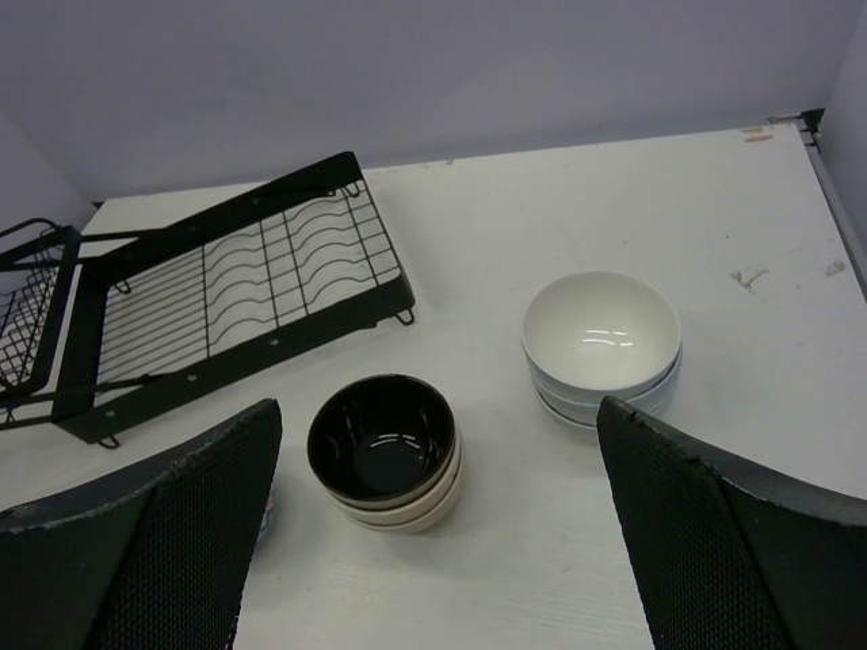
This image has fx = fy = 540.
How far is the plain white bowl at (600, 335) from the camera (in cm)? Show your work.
Physical size ≈ 11.9 cm
Edges: (523, 347), (679, 323)
Size in the image = sqrt((679 - 523)^2 + (347 - 323)^2) = 158 px
Distance = focal length * physical size / size in the image = 540 * 11.9 / 158 = 40.7 cm
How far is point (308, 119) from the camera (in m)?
0.787
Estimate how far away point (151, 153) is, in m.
0.879
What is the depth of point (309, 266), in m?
0.695
